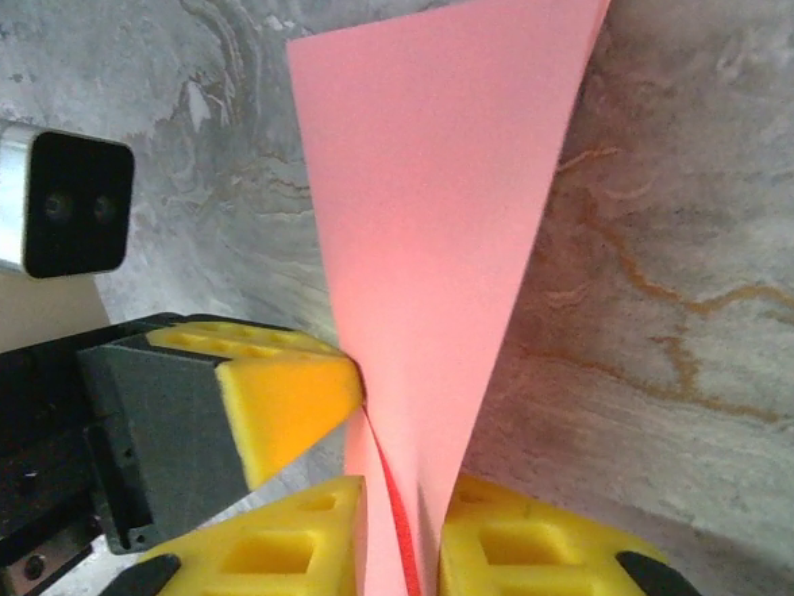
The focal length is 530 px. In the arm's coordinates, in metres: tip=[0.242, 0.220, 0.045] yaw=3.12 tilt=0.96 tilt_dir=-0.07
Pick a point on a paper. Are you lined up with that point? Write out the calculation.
Paper: pixel (434, 114)
Spot straight below the gripper: (515, 433)
Gap right in the picture ≈ -0.020 m
Gap up in the picture ≈ 0.063 m
Picture right, in the arm's axes = (cos(yaw), sin(yaw)) = (cos(3.12), sin(3.12)) = (-1.000, 0.022)
Picture up, in the arm's axes = (-sin(yaw), cos(yaw)) = (-0.022, -1.000)
Move = gap right * picture right + gap up * picture up = -0.020 * (-1.000, 0.022) + 0.063 * (-0.022, -1.000) = (0.019, -0.063) m
New position = tip + move = (0.242, 0.220) + (0.019, -0.063) = (0.261, 0.157) m
Distance to move = sqrt(0.019^2 + (-0.063)^2) = 0.066 m
Lined up (within 0.02 m)? 0.066 >= 0.02, so no
